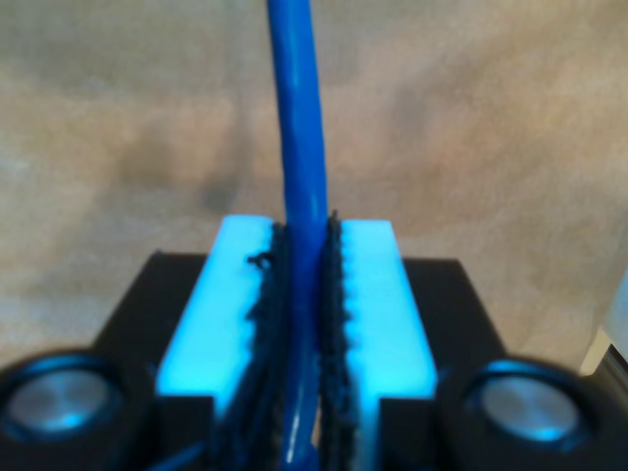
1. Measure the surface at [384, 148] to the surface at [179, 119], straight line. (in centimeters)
8.3 cm
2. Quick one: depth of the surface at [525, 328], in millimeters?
The depth is 341 mm.
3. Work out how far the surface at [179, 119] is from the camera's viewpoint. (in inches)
8.9 in from the camera.
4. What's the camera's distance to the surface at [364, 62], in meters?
I'd estimate 0.224 m.
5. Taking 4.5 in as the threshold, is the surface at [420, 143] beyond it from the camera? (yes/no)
yes
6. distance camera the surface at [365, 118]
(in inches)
The camera is 9.4 in from the surface at [365, 118].
